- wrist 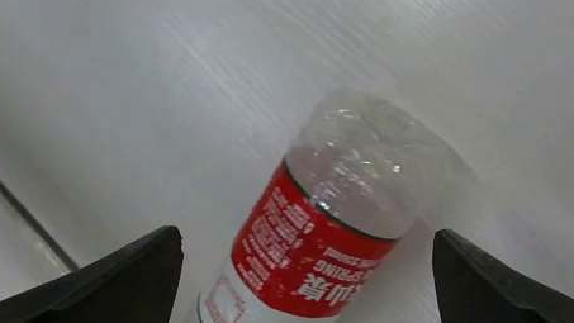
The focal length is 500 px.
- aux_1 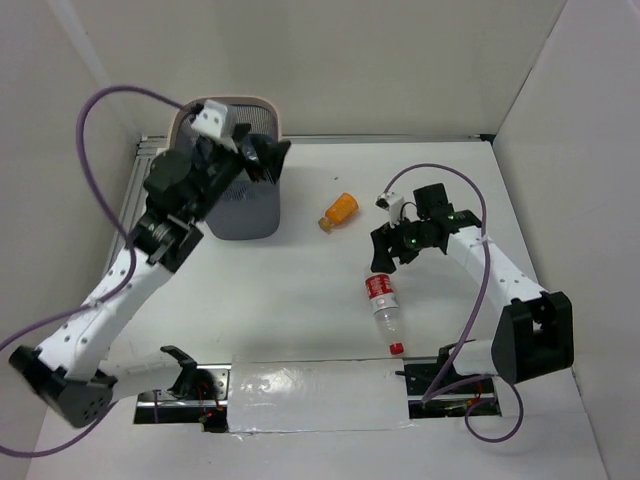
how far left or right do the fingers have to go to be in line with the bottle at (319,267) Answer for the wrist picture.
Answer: 0.4cm right
